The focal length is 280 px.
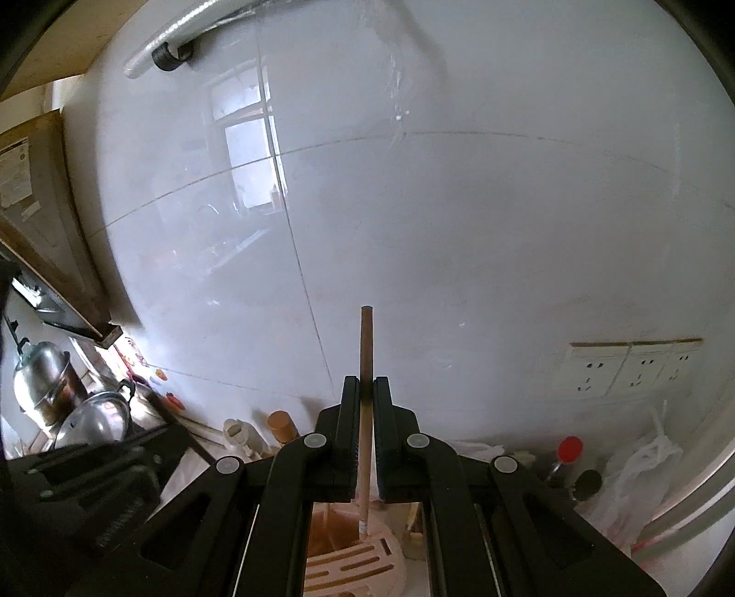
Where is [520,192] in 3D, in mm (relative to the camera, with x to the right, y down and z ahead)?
(98, -79, 156)

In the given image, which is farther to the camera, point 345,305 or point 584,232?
point 345,305

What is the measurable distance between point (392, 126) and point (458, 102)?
1.79 inches

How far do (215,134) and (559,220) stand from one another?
0.882ft

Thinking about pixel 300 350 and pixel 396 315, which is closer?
pixel 396 315

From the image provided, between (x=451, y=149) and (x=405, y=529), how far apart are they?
0.393m

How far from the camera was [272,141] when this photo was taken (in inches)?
6.75

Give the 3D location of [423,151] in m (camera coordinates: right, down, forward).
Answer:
(0.033, -0.102, 0.158)

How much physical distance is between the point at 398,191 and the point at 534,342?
0.553 feet

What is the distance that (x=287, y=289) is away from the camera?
0.813ft

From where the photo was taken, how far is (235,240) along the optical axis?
229 millimetres

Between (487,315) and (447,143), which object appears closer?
(447,143)

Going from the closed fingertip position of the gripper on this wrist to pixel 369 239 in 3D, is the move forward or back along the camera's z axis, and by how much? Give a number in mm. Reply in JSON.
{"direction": "forward", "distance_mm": 74}

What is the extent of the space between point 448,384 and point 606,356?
168 mm

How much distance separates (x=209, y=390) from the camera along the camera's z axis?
40.4 cm

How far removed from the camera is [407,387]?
28.5cm

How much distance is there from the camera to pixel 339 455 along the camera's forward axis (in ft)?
0.235

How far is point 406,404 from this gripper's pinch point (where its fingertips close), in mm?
186

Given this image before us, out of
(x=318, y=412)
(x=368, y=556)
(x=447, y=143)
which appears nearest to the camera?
(x=447, y=143)

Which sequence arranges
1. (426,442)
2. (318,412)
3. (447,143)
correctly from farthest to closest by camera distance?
1. (318,412)
2. (447,143)
3. (426,442)

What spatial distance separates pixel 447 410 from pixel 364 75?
0.315 m

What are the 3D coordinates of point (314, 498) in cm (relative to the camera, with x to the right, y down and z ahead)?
(-1.4, 4.8, 6.1)

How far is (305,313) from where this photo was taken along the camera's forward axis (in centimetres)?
25.9

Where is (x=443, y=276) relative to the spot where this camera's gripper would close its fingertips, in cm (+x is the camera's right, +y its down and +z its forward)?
(5.3, -6.4, 7.8)

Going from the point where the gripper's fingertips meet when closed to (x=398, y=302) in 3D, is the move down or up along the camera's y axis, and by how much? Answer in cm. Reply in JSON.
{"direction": "up", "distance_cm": 4.4}

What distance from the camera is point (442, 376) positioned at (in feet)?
0.869

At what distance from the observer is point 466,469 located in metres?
0.065
